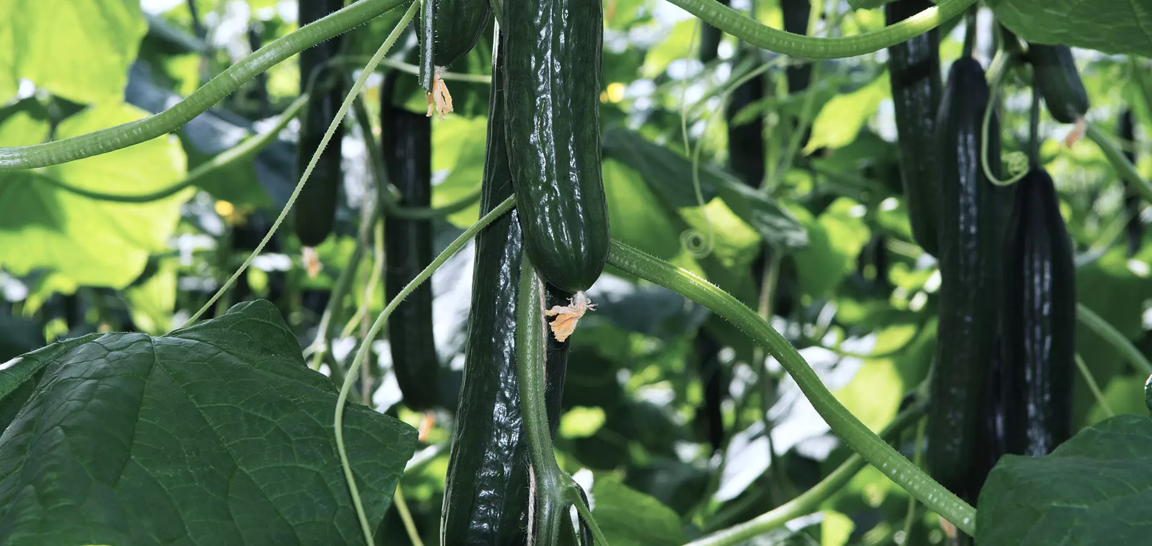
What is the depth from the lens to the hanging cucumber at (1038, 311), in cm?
101.1
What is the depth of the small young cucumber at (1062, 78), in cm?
102.8
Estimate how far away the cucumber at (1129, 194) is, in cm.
260.4
